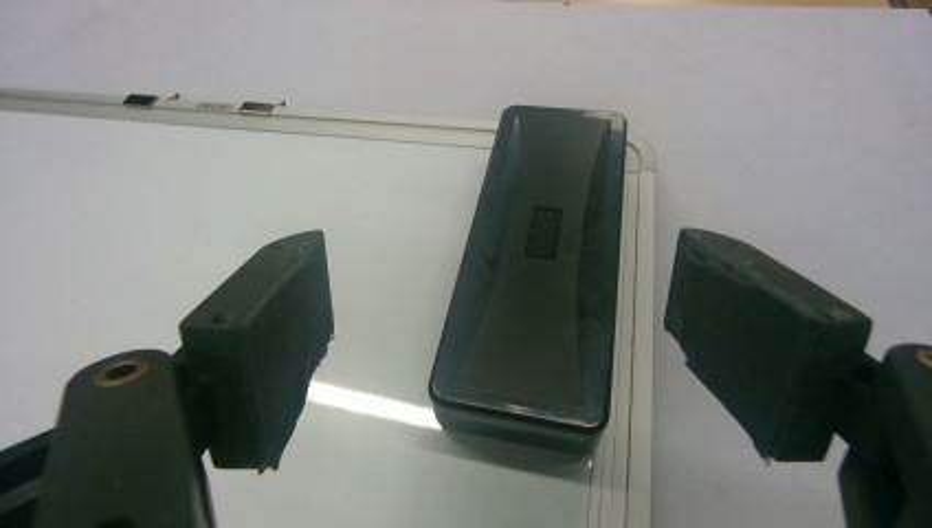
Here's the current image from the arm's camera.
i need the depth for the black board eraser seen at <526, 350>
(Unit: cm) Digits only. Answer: 13.8
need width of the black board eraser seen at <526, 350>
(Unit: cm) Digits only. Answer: 4.9
